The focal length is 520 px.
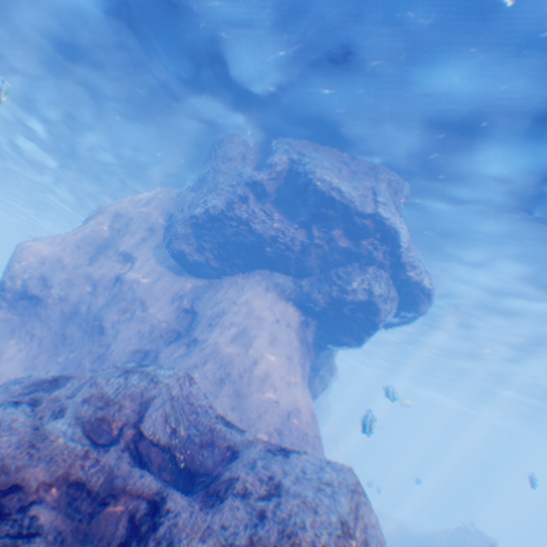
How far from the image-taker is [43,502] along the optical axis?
16.1ft

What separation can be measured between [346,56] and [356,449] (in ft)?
203

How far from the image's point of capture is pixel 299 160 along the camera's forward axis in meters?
14.0

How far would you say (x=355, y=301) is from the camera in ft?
44.6

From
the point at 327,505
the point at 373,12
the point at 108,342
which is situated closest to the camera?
the point at 327,505

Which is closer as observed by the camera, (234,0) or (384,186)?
(234,0)

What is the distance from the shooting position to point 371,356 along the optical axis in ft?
170

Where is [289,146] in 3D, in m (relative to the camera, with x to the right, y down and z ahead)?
(0.38, -3.63, 14.71)

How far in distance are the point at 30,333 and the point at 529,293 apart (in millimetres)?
17421

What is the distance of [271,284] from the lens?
45.4 feet

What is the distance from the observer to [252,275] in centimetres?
1393

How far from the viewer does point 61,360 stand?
13.3 m

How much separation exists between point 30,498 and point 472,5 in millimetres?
9372

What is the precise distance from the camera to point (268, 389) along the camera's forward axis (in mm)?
11822

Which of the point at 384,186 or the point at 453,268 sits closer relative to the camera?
the point at 384,186

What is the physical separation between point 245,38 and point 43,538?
1016cm

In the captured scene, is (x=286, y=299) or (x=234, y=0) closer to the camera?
(x=234, y=0)

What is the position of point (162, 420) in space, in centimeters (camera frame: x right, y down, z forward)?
(-148, 188, 681)

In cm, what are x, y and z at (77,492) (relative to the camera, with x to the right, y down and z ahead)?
(-208, 228, 545)

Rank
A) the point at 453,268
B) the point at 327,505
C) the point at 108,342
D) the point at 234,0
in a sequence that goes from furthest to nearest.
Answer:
1. the point at 453,268
2. the point at 108,342
3. the point at 234,0
4. the point at 327,505

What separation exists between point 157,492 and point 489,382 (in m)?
40.6

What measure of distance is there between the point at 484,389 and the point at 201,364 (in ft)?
129

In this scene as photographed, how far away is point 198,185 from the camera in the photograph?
17.0m
